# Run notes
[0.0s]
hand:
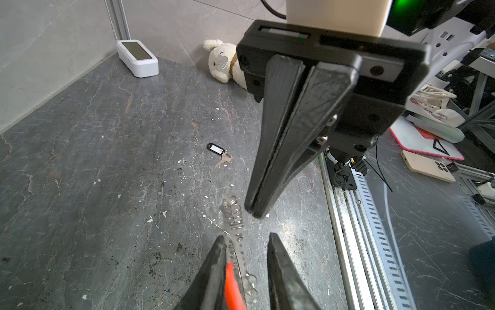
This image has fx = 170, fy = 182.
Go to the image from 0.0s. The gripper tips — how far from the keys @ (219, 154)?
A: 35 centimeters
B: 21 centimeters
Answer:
A: 35 centimeters
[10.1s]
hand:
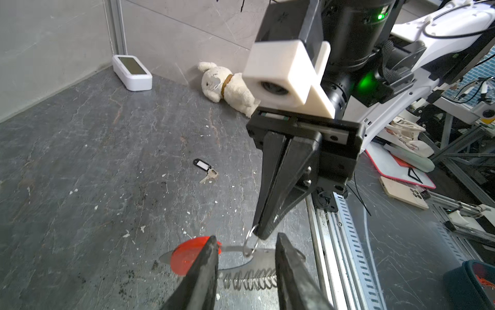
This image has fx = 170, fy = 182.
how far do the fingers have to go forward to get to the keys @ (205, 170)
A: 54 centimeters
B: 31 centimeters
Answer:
B: 31 centimeters
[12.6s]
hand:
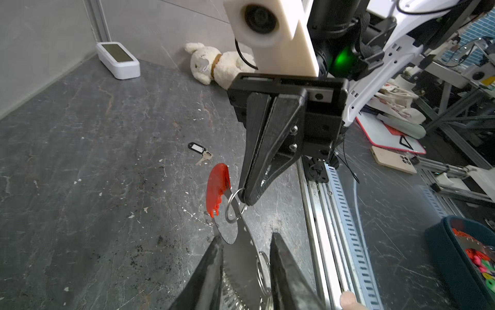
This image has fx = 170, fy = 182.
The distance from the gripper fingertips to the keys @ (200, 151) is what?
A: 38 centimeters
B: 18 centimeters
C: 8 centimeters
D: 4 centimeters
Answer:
A: 38 centimeters
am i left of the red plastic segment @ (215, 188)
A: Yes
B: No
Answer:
B: No
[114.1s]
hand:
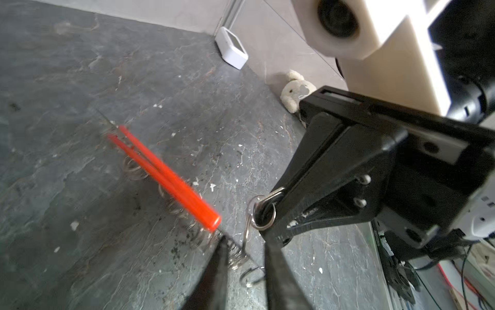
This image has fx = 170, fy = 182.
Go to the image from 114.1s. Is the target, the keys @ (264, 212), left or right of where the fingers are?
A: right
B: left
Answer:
A: right
